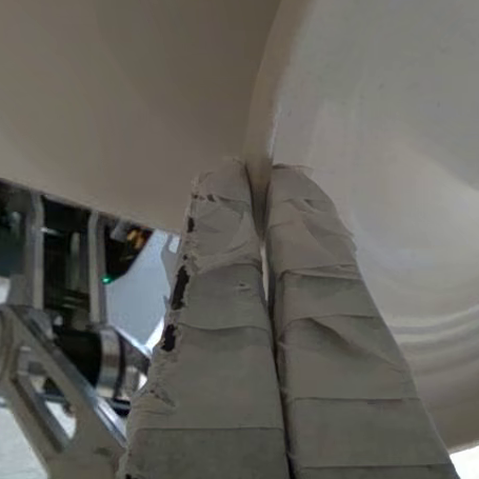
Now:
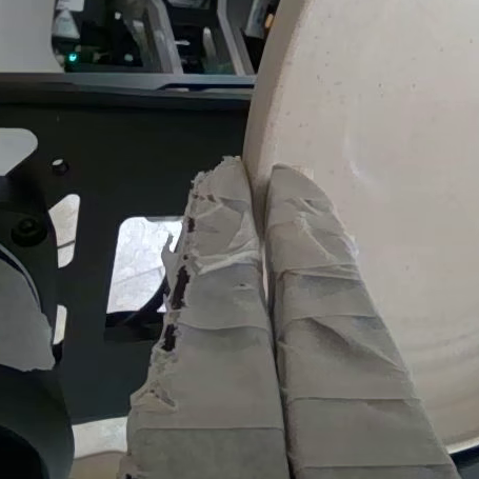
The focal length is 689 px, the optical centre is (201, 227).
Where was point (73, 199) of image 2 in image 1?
out of view
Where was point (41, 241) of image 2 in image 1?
out of view
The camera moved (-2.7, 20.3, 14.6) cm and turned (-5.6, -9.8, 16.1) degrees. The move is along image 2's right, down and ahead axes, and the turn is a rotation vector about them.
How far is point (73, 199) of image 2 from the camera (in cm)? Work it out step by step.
Match in image 1: out of view, so can't triangulate
Depth by eye ≈ 24.5 cm
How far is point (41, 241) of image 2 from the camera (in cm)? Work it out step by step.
Match in image 1: out of view, so can't triangulate
Depth by eye ≈ 22.6 cm
